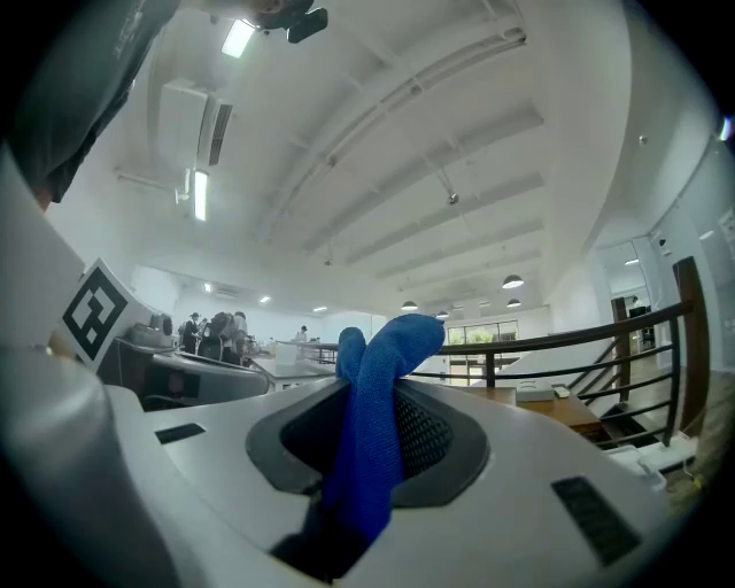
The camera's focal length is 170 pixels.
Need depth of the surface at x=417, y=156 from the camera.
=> 2152 mm
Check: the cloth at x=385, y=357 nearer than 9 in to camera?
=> yes
